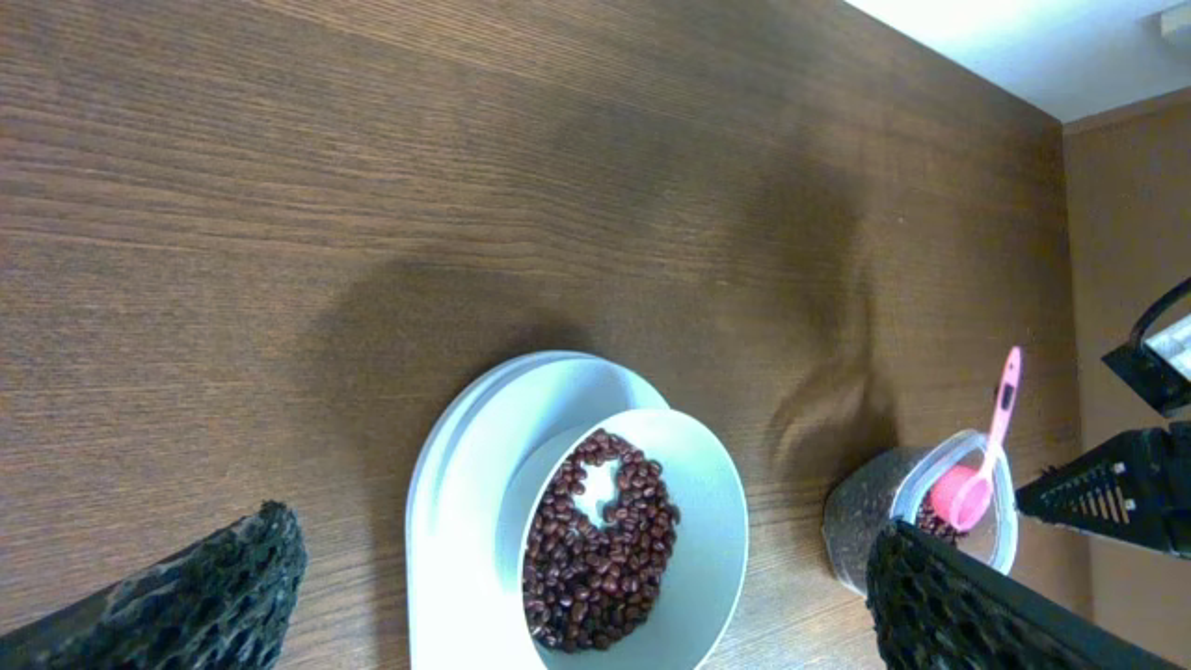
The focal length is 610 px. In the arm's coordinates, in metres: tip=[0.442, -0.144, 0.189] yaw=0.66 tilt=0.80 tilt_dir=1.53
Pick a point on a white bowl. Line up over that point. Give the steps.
White bowl: pixel (672, 641)
Going straight down, the gripper lands at: (335, 459)
Offset right in the image ~ 0.132 m
Offset up in the image ~ -0.080 m
Image right, in the arm's axes = (cos(yaw), sin(yaw)) = (cos(0.66), sin(0.66)) = (0.790, 0.613)
Image up, in the arm's axes = (-sin(yaw), cos(yaw)) = (-0.613, 0.790)
Move = offset right * image right + offset up * image up = 0.132 * (0.790, 0.613) + (-0.080) * (-0.613, 0.790) = (0.153, 0.018) m
Goal = tip + move = (0.442, -0.144) + (0.153, 0.018) = (0.595, -0.126) m
Length of the move = sqrt(0.153**2 + 0.018**2) = 0.154 m
Lined up before the move (within 0.02 m)? 0.154 >= 0.02, so no
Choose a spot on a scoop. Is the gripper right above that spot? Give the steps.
Scoop: pixel (961, 492)
Going straight down, the gripper lands at: (335, 459)
Offset right in the image ~ 0.422 m
Offset up in the image ~ -0.035 m
Image right, in the arm's axes = (cos(yaw), sin(yaw)) = (cos(0.66), sin(0.66)) = (0.790, 0.613)
Image up, in the arm's axes = (-sin(yaw), cos(yaw)) = (-0.613, 0.790)
Move = offset right * image right + offset up * image up = 0.422 * (0.790, 0.613) + (-0.035) * (-0.613, 0.790) = (0.355, 0.231) m
Goal = tip + move = (0.442, -0.144) + (0.355, 0.231) = (0.797, 0.087) m
Length of the move = sqrt(0.355**2 + 0.231**2) = 0.424 m
Lined up (within 0.02 m)? 0.424 >= 0.02, so no
